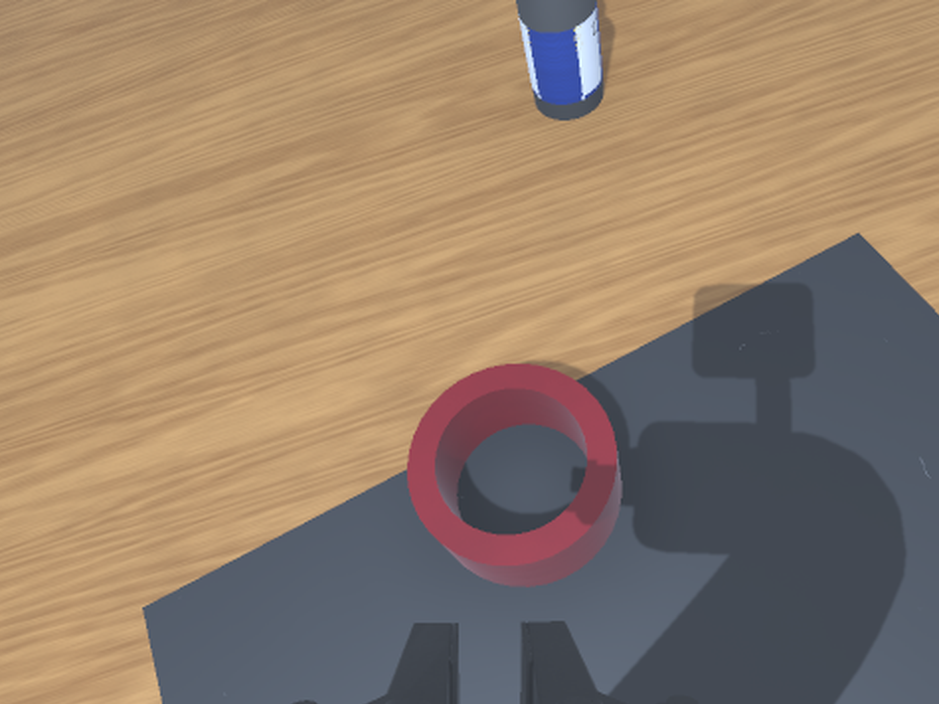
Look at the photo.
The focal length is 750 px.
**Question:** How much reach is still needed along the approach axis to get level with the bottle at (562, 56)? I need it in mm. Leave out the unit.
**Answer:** 347

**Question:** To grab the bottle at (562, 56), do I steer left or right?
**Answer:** right

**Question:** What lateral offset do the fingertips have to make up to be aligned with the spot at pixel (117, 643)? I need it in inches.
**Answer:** left by 7.9

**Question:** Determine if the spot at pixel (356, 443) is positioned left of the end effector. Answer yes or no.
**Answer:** yes

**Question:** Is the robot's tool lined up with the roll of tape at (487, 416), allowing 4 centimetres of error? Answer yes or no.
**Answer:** yes

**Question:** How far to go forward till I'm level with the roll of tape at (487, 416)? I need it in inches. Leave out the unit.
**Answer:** 10.4

